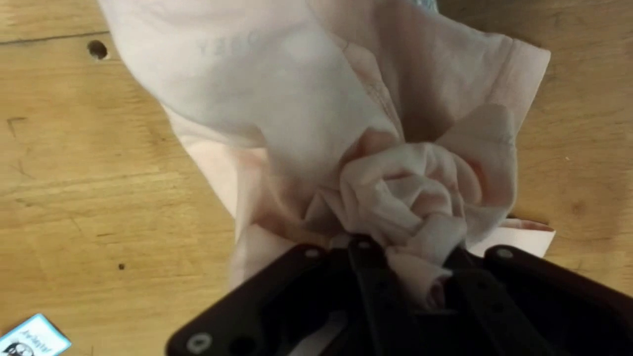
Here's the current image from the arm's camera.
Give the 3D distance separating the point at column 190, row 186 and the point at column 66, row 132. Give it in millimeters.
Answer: 75 millimeters
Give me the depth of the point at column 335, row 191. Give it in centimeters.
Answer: 15.5 centimeters
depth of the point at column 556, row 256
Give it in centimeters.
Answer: 22.8 centimeters
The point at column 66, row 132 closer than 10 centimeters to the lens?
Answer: nope
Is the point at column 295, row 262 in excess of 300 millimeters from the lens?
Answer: nope
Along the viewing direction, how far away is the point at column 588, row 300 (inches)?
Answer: 3.8 inches
